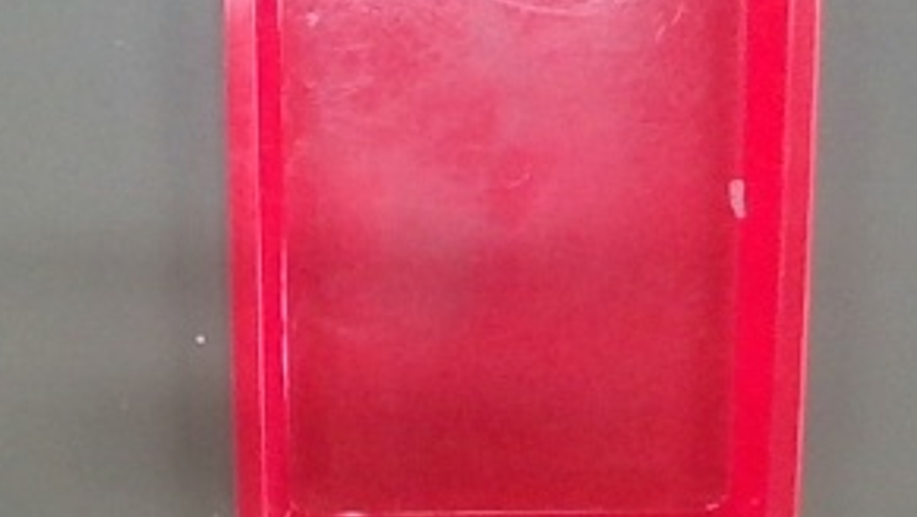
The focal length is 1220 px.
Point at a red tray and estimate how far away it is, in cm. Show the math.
Pixel: (521, 225)
Edges: (228, 223), (811, 223)
Size in pixels = 811 - 228 = 583 px
True size ≈ 26.6 cm
Distance = focal length × true size / size in pixels = 1220 × 26.6 / 583 = 55.7 cm
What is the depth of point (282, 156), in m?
0.575
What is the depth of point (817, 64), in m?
0.572
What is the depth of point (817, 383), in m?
0.593
